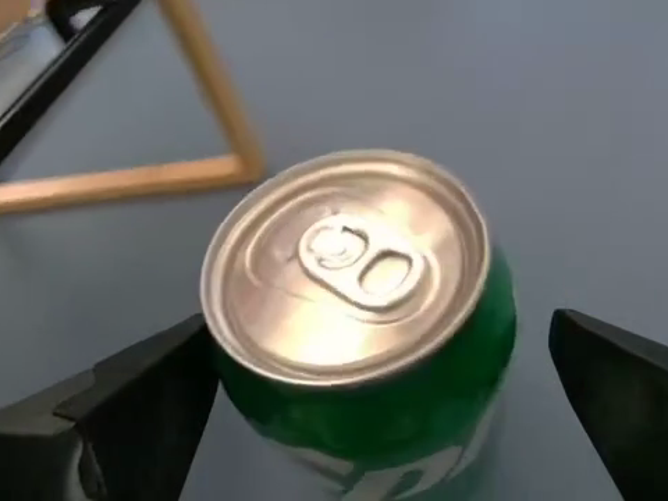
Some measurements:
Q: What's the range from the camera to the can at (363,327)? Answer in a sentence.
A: Judging by eye, the can at (363,327) is 78mm from the camera.
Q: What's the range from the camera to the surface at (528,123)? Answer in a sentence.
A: Judging by eye, the surface at (528,123) is 282mm from the camera.
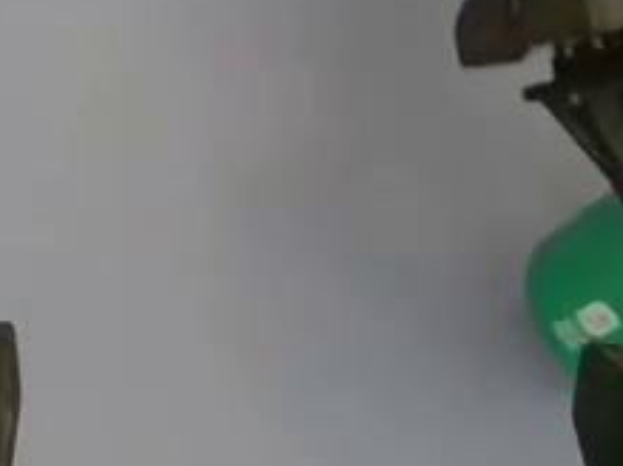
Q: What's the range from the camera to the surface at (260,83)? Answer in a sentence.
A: Judging by eye, the surface at (260,83) is 382mm from the camera.
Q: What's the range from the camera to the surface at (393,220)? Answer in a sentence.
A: Judging by eye, the surface at (393,220) is 377mm from the camera.
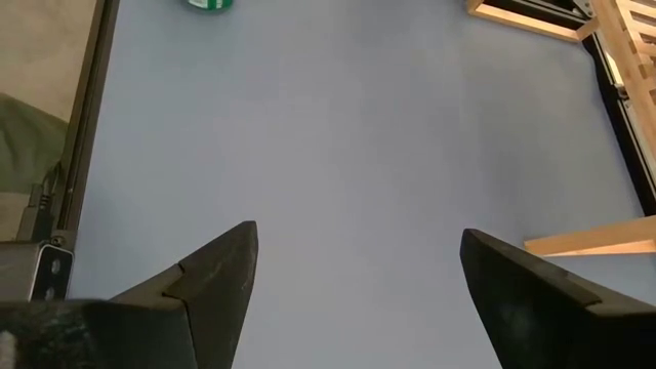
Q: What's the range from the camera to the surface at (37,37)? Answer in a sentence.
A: Judging by eye, the surface at (37,37) is 294mm from the camera.
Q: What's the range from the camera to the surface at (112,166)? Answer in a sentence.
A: Judging by eye, the surface at (112,166) is 281mm from the camera.
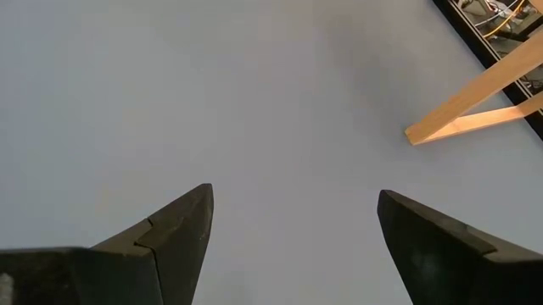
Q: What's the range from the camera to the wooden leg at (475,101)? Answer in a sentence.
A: Judging by eye, the wooden leg at (475,101) is 246mm from the camera.
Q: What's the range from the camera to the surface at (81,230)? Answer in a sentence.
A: Judging by eye, the surface at (81,230) is 179mm from the camera.
